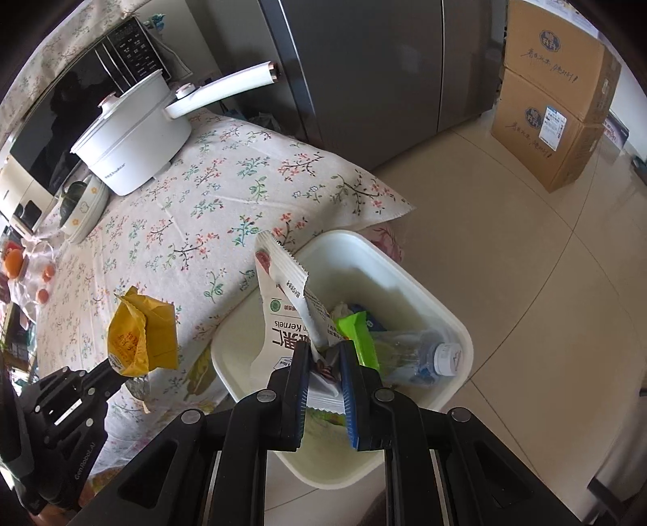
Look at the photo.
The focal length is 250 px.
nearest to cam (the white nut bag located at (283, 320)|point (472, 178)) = the white nut bag located at (283, 320)
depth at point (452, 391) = 19.8 centimeters
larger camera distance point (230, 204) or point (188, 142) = point (188, 142)
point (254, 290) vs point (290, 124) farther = point (290, 124)
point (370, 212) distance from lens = 28.8 centimeters
